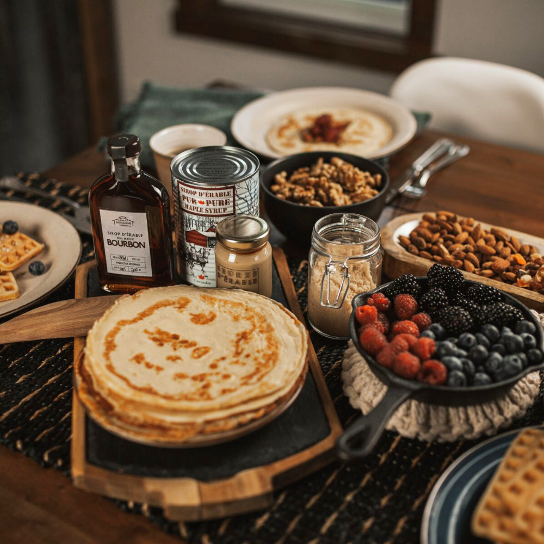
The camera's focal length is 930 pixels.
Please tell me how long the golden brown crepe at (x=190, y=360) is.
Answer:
19.5 centimetres
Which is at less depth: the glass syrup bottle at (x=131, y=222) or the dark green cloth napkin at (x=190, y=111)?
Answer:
the glass syrup bottle
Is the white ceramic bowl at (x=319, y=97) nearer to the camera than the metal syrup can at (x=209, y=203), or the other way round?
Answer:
the metal syrup can
